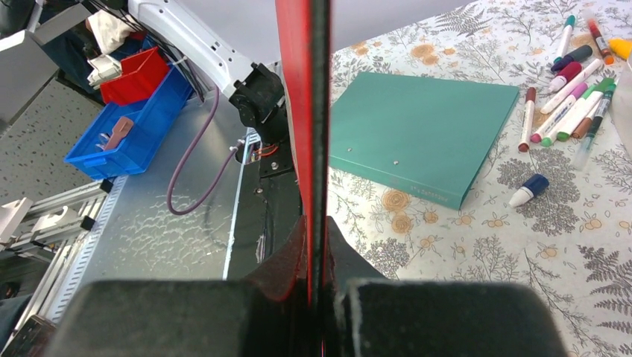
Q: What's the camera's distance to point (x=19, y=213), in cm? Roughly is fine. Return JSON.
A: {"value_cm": 81}
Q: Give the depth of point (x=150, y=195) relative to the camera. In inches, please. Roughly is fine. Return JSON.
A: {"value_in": 28}
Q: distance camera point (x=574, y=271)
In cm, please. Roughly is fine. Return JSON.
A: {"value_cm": 34}
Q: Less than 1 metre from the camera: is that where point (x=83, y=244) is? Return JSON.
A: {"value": true}
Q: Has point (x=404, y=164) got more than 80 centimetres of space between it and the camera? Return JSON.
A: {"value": false}
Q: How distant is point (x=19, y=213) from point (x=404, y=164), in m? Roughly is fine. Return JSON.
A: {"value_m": 0.95}
